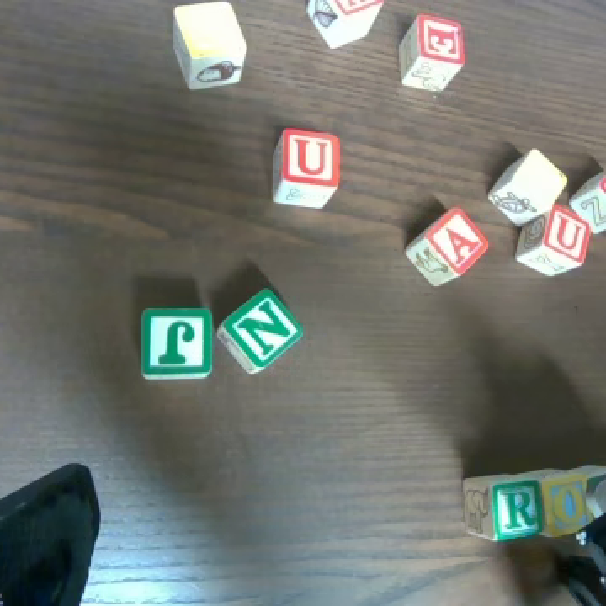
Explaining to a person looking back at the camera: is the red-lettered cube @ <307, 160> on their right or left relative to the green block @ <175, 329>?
Left
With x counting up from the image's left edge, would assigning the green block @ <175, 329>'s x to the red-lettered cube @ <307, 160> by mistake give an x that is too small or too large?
Too small
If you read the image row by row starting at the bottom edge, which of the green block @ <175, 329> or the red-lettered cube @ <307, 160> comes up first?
The green block
